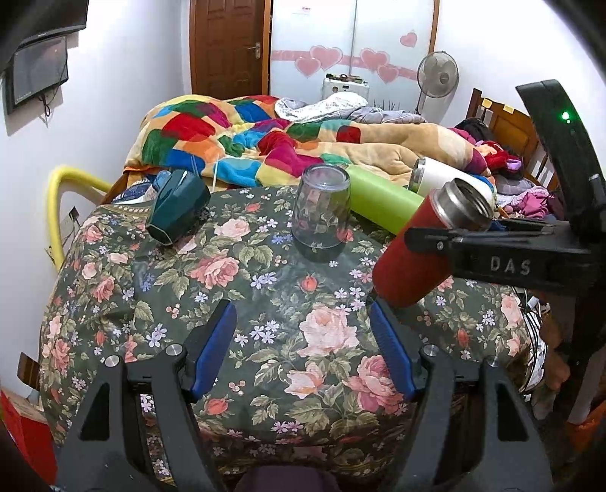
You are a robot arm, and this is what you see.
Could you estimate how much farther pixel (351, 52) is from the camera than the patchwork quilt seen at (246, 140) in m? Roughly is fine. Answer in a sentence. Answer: The difference in camera distance, pixel (351, 52) minus the patchwork quilt seen at (246, 140), is 0.78 m.
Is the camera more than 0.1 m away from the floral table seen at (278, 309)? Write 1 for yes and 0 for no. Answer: 1
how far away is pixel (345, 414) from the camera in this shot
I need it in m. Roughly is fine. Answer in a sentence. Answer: Pixel (345, 414) sits 0.16 m from the camera.
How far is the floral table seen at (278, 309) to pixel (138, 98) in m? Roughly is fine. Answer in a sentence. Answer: Between the floral table seen at (278, 309) and pixel (138, 98), the distance is 2.07 m.
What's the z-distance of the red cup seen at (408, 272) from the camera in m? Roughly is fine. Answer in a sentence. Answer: The red cup seen at (408, 272) lies at roughly 0.17 m from the camera.
